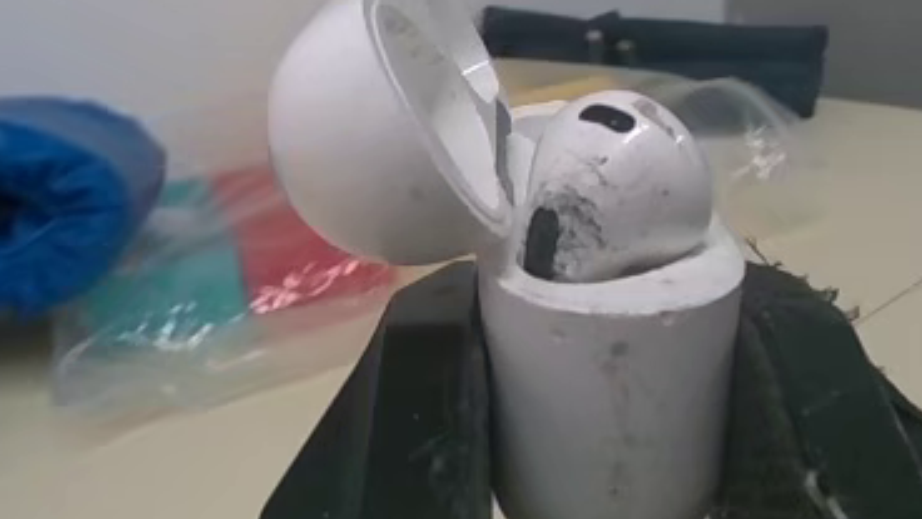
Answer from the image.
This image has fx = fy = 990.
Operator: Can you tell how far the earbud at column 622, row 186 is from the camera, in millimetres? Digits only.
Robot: 72
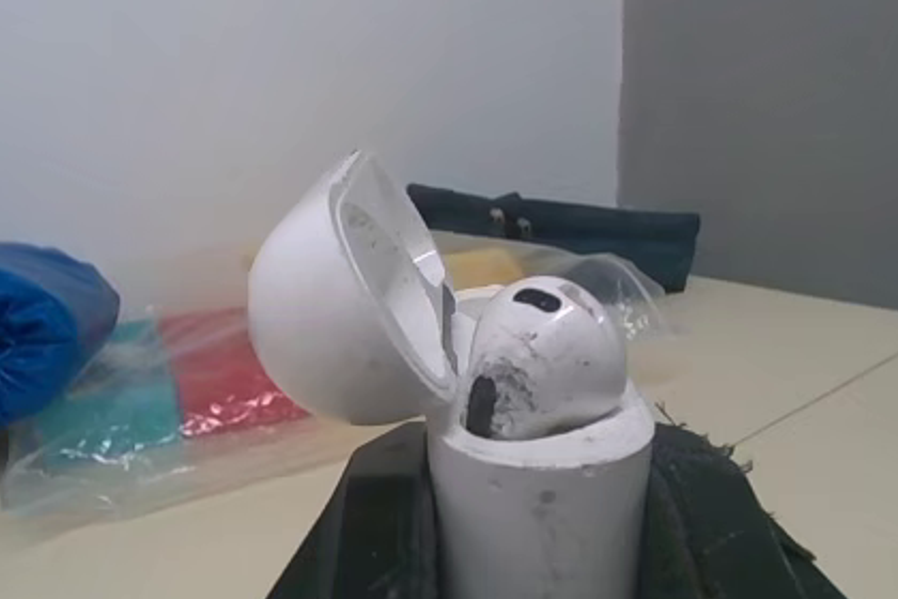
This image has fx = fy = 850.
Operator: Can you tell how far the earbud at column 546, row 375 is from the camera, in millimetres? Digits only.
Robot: 71
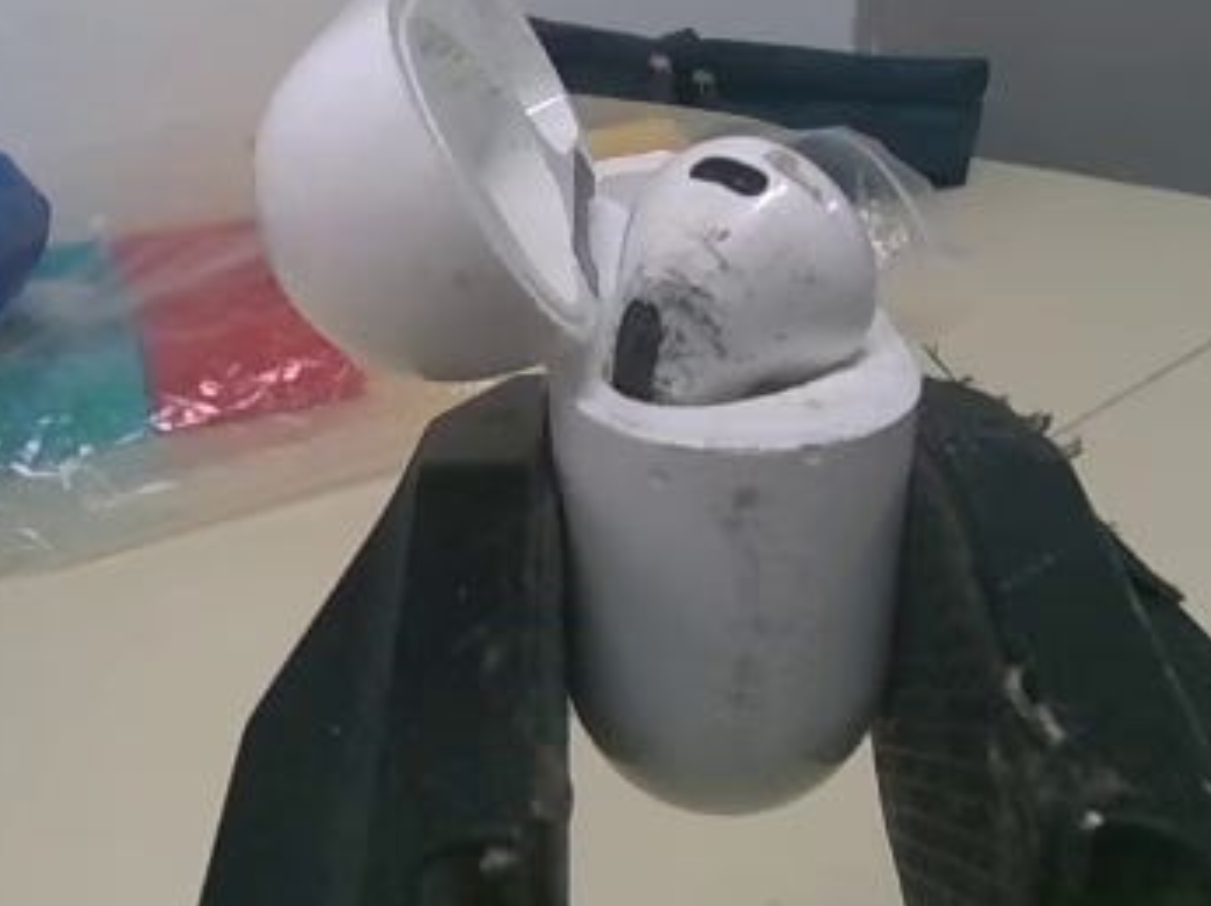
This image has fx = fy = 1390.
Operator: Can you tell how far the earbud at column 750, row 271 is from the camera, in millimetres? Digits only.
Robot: 71
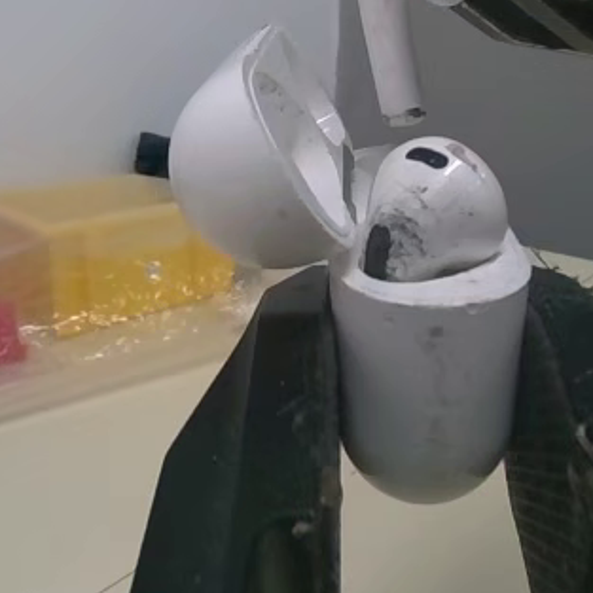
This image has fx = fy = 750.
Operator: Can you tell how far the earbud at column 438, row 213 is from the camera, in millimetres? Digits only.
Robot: 71
